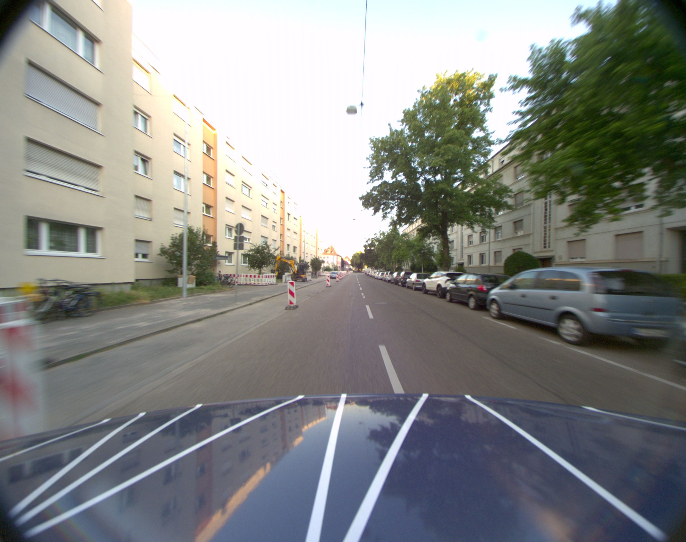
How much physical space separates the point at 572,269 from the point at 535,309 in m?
19.4

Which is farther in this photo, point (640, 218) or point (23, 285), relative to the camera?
point (640, 218)

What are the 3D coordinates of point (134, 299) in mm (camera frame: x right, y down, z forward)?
(-8894, 1094, 10196)

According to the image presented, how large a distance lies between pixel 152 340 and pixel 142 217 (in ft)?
45.4

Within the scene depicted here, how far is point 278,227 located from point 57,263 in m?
29.3

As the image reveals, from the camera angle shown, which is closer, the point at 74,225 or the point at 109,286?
the point at 74,225

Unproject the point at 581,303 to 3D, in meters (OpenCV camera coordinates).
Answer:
(4.60, 0.59, 4.68)

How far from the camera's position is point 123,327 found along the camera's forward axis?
6883 mm

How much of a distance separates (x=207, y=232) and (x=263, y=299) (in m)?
12.5

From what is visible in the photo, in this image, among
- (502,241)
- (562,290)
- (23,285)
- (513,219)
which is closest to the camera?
(562,290)

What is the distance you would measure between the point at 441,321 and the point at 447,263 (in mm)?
19051

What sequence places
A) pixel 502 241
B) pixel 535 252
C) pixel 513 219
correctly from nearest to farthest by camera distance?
pixel 535 252 < pixel 513 219 < pixel 502 241

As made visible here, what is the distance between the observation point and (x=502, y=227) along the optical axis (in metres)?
29.0

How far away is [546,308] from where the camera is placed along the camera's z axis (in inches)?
213

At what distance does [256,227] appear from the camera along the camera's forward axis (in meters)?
30.6

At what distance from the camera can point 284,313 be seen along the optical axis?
33.2 feet

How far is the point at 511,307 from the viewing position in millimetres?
6647

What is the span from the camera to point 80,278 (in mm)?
10024

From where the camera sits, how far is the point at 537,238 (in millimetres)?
23426

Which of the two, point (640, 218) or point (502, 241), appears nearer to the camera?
point (640, 218)

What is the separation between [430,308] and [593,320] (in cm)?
602

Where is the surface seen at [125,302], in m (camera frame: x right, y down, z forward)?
(-8.85, 1.18, 9.73)

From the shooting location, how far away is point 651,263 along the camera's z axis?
14171 millimetres
